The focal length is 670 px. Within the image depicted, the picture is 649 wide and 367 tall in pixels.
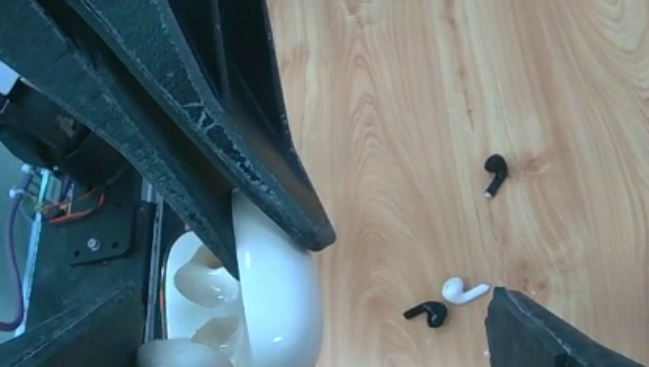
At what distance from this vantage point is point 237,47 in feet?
0.582

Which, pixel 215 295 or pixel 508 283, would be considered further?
pixel 508 283

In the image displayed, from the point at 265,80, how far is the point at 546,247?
0.340m

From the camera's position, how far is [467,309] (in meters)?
0.460

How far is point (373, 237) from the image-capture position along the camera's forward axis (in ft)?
1.677

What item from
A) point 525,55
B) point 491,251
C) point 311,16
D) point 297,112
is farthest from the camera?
point 311,16

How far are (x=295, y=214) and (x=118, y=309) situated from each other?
4.1cm

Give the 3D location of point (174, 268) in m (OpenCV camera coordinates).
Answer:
(-0.038, 0.022, 0.170)

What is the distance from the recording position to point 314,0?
2.131 feet

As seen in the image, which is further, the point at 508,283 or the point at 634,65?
the point at 634,65

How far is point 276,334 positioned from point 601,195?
38.5 centimetres

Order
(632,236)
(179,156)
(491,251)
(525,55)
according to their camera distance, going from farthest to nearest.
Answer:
(525,55) → (491,251) → (632,236) → (179,156)

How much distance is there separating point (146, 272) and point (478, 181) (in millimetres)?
287

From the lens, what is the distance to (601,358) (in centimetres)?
9.6

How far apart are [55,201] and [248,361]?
0.540m

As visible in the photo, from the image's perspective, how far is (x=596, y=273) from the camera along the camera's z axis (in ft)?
1.442

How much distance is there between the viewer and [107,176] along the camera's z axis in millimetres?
612

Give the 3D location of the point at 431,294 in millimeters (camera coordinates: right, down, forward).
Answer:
(76, 79, 474)

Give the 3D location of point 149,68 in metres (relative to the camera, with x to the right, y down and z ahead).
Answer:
(-0.034, -0.023, 0.135)

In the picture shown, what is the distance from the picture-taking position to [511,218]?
1.572ft

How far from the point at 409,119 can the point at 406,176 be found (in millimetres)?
52

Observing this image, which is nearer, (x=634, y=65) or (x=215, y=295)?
(x=215, y=295)

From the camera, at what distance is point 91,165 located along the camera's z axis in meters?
0.595
